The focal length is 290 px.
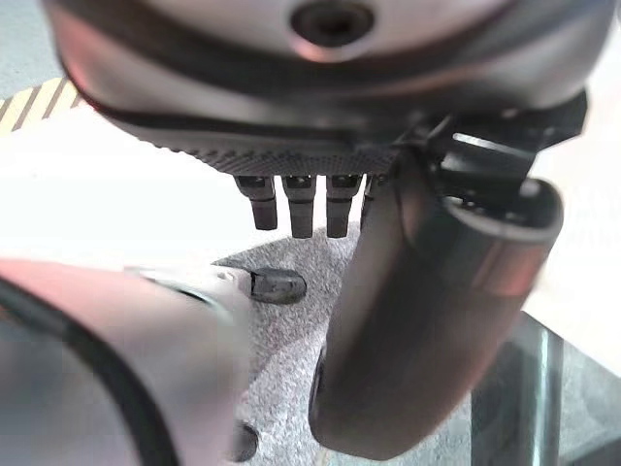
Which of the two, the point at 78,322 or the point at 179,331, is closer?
the point at 78,322

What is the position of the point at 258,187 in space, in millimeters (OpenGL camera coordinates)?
(-31, 26, -135)

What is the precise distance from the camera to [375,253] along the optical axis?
70mm

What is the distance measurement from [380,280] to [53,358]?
0.100 meters

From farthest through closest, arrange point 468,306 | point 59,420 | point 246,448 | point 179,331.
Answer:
point 246,448 > point 179,331 > point 59,420 > point 468,306

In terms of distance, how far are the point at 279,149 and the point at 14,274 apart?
0.111 m

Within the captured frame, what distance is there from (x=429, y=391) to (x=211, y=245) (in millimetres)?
598

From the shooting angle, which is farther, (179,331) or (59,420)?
(179,331)

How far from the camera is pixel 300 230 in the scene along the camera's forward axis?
0.195m

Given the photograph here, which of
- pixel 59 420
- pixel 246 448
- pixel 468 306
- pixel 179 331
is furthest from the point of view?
pixel 246 448

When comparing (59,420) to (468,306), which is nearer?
(468,306)

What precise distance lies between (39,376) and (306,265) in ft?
1.799

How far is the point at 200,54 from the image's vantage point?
0.046m

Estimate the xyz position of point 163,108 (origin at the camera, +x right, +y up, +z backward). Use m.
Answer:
(-0.030, 0.026, -0.055)

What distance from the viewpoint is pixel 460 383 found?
0.071 meters

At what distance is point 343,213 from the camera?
18.7 cm

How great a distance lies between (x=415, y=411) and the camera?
79mm

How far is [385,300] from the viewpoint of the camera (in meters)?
0.068

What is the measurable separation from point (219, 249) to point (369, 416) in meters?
0.574

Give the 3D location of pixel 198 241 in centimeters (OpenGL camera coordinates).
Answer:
(-26.3, 0.9, -60.7)

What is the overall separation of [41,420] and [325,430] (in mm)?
82

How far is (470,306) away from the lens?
0.059 m

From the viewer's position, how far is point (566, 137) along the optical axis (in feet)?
0.176
